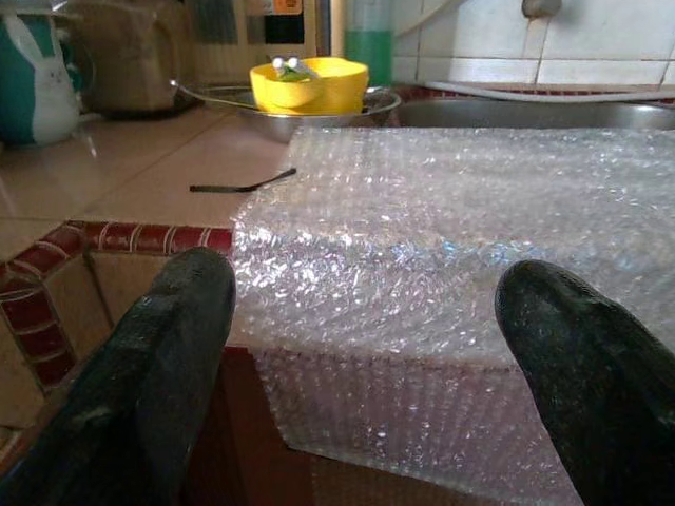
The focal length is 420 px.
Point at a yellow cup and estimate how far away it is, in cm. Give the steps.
Location: (335, 94)
Opposite edges: (252, 85), (366, 85)
Span in pixels = 366 - 252 = 114 px
Physical span ≈ 10.2 cm
Depth = focal length * physical span / span in pixels = 420 * 10.2 / 114 = 37.6 cm
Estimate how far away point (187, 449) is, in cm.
7.5
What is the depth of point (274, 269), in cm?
21.3
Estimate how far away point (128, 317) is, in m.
0.07
